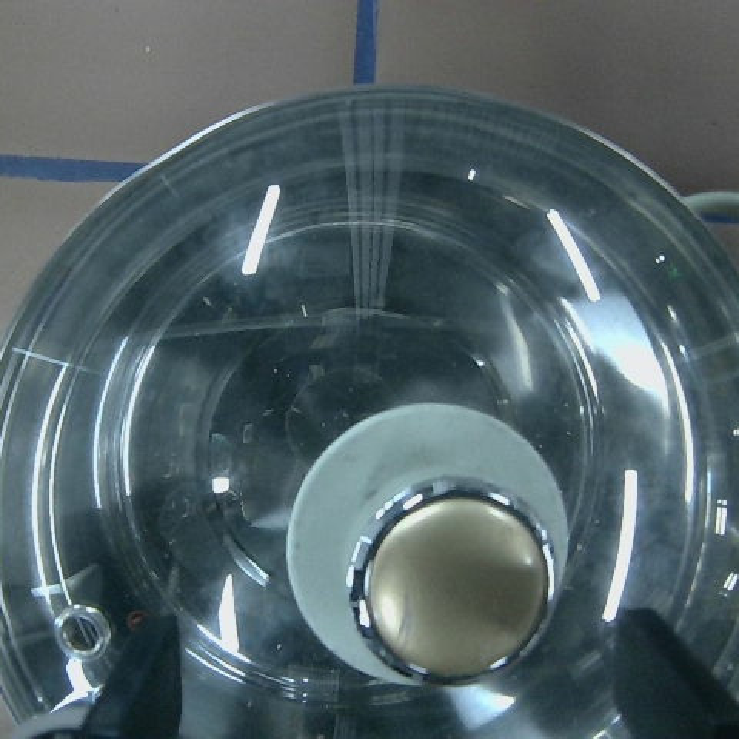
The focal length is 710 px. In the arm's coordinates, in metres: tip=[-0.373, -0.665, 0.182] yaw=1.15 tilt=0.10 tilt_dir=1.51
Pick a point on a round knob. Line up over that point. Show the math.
Round knob: at (456, 582)
Spot straight below the gripper: (391, 627)
Gap right in the picture ~ 0.011 m
Gap up in the picture ~ 0.015 m
Picture right, in the arm's axes = (cos(yaw), sin(yaw)) = (cos(1.15), sin(1.15)) = (0.408, 0.913)
Picture up, in the arm's axes = (-sin(yaw), cos(yaw)) = (-0.913, 0.408)
Move = gap right * picture right + gap up * picture up = 0.011 * (0.408, 0.913) + 0.015 * (-0.913, 0.408) = (-0.009, 0.016) m
Goal = tip + move = (-0.373, -0.665) + (-0.009, 0.016) = (-0.382, -0.649) m
Distance to move = sqrt((-0.009)**2 + 0.016**2) = 0.018 m
Lined up before the move (within 0.02 m)? 0.018 < 0.02, so yes
